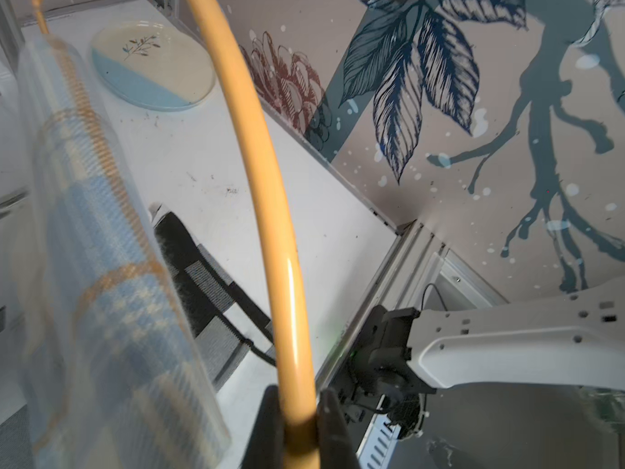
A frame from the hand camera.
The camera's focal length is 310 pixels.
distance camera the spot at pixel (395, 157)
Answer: 0.607 metres
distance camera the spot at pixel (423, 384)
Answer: 0.334 metres
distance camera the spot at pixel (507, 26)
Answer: 0.403 metres
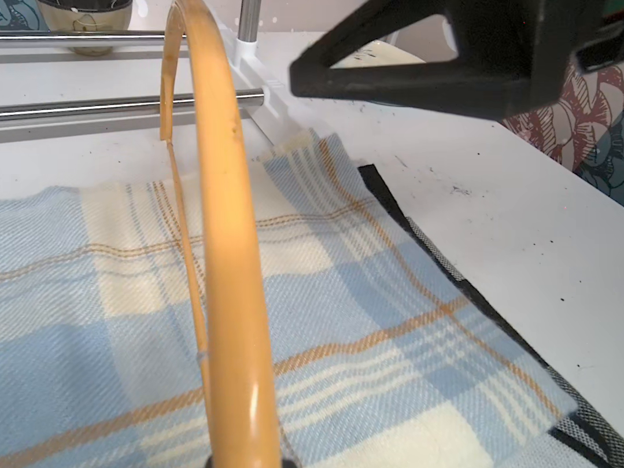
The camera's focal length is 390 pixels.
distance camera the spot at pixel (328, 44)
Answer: 0.156 metres
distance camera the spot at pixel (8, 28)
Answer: 0.494 metres
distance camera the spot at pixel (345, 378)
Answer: 0.210 metres
